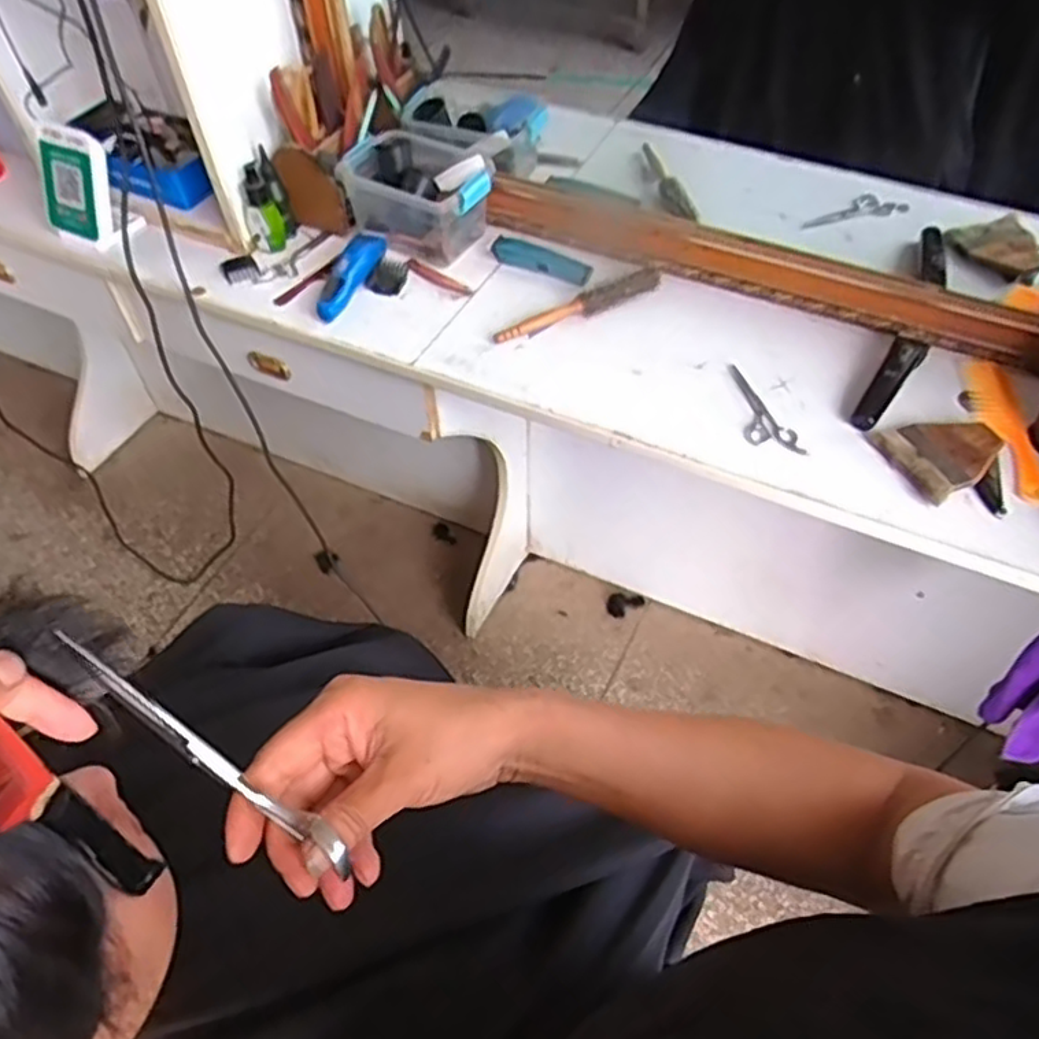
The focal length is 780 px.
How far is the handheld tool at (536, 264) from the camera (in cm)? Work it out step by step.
Edge pixels: (491, 245), (591, 275)
True size across the line of sight ≈ 15.1 cm
Size in the image = √((591 − 491)² + (275 − 245)²) = 104 px
Distance from the camera = focal length × true size ÷ size in the image = 780 × 15.1 ÷ 104 = 113.2 cm
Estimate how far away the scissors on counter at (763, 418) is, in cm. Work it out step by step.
Edge pixels: (727, 367), (806, 455)
True size across the line of sight ≈ 14.5 cm
Size in the image = √((806 − 727)² + (455 − 367)²) = 118 px
Distance from the camera = focal length × true size ÷ size in the image = 780 × 14.5 ÷ 118 = 95.8 cm
